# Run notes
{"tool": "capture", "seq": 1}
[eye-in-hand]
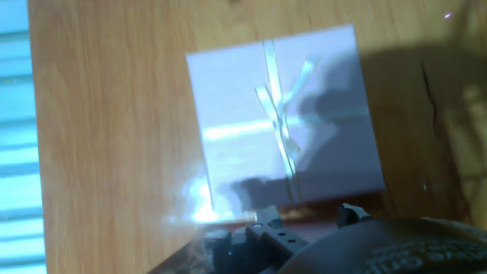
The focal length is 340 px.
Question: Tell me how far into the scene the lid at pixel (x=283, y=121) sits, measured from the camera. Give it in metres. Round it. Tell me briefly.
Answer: I'd estimate 0.30 m.

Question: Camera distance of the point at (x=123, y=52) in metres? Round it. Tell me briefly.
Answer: Its depth is about 0.34 m.

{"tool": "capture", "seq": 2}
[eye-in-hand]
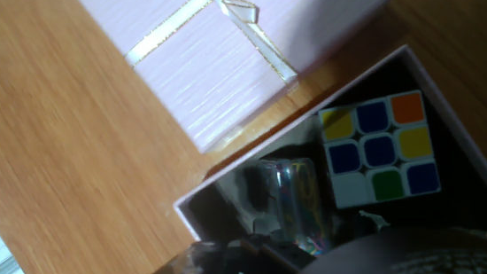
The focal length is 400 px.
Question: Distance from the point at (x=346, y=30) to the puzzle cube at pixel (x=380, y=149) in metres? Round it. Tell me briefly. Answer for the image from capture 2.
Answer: Estimated: 0.08 m.

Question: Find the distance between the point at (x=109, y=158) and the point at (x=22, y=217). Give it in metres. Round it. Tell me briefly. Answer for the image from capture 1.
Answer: About 0.10 m.

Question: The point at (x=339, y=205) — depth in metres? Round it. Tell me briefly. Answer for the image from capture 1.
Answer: Estimated at 0.33 m.

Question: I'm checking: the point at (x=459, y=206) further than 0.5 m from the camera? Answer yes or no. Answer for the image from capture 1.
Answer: no

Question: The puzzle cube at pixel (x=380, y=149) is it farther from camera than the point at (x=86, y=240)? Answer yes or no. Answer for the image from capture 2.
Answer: no

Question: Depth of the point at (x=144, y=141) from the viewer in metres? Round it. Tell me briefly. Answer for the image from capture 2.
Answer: About 0.29 m.

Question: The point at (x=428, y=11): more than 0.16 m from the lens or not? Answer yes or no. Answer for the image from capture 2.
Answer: yes

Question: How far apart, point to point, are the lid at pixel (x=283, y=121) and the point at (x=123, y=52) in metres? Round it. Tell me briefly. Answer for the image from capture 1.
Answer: Best guess: 0.17 m.

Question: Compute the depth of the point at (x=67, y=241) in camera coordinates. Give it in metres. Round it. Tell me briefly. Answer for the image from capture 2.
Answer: Roughly 0.30 m.

